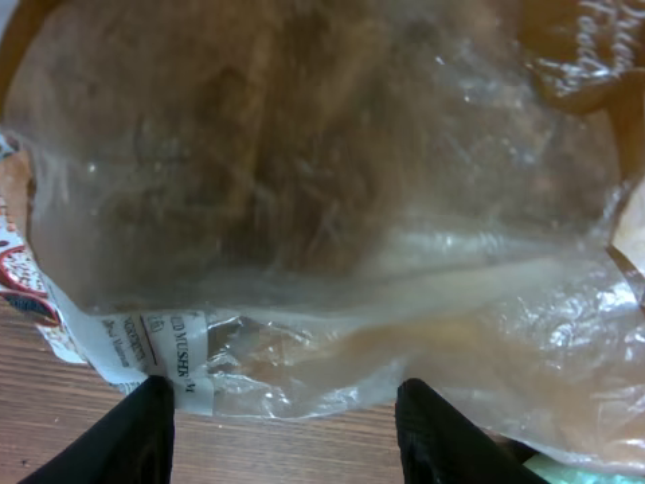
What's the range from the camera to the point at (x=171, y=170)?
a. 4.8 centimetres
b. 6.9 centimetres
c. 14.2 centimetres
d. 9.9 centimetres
d
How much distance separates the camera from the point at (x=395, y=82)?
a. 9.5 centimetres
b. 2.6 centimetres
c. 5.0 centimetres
a
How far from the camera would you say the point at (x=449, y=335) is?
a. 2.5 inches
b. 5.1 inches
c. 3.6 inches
b
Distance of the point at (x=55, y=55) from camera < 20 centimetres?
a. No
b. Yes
b
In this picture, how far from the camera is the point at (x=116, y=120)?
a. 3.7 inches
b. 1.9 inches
a
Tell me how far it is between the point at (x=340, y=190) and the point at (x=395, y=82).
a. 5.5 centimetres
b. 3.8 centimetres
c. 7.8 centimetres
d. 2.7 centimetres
d
